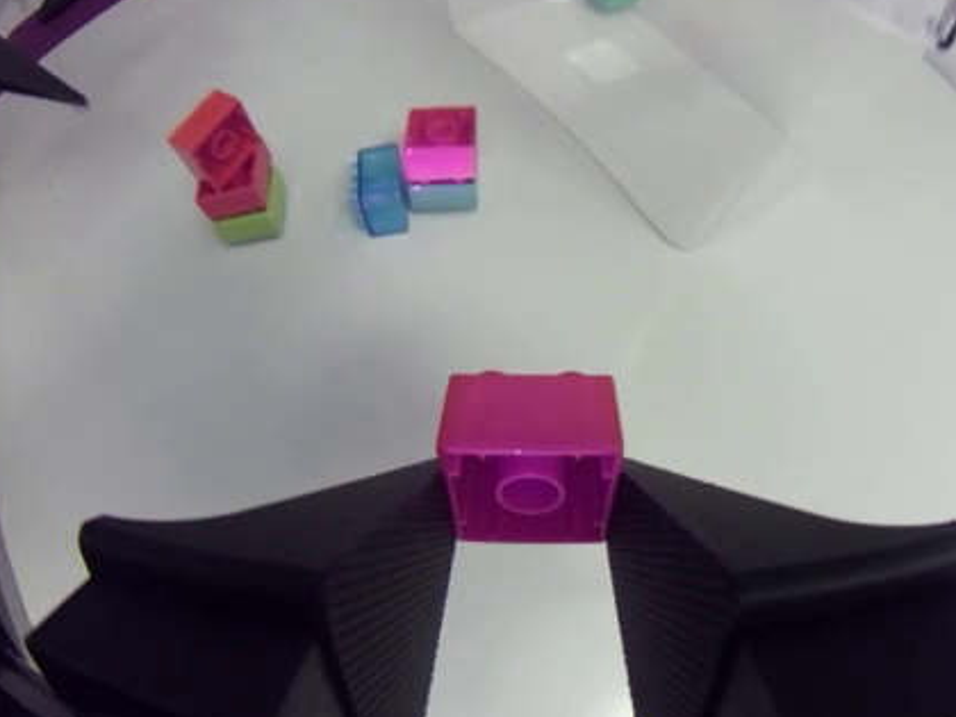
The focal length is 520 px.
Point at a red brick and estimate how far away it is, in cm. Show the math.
Pixel: (529, 454)
Opposite edges: (438, 457), (622, 457)
Apparent span = 622 - 438 = 184 px
True span ≈ 3.3 cm
Depth = focal length × true span / apparent span = 520 × 3.3 / 184 = 9.3 cm
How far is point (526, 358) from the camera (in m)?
0.222
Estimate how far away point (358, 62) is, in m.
0.292
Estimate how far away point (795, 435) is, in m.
0.217
